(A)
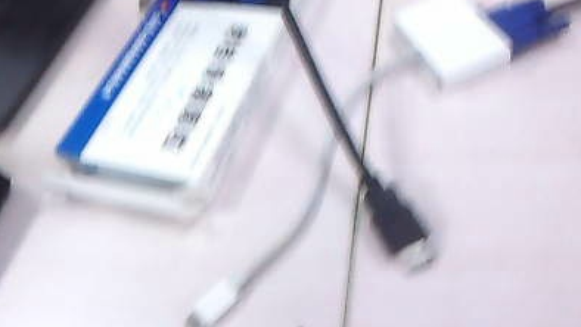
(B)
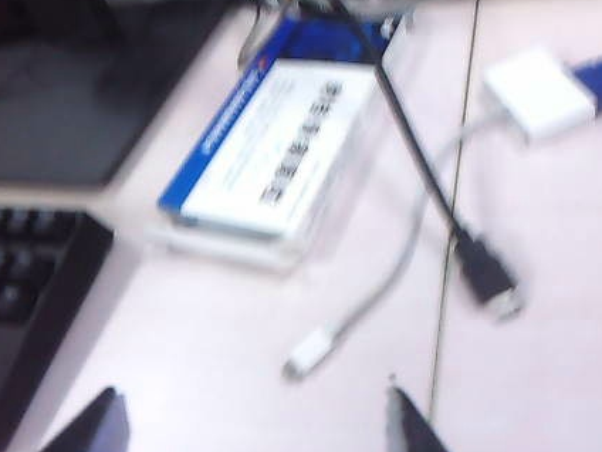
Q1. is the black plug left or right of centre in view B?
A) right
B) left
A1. A

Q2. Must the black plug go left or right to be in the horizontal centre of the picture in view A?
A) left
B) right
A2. A

